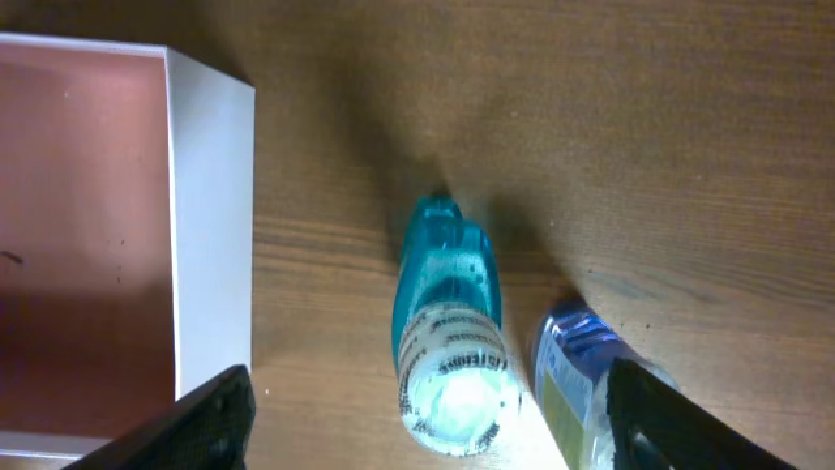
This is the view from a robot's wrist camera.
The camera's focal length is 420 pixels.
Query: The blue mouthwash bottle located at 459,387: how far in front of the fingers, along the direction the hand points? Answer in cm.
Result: 0.6 cm.
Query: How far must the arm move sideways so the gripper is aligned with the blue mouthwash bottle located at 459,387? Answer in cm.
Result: 1.1 cm right.
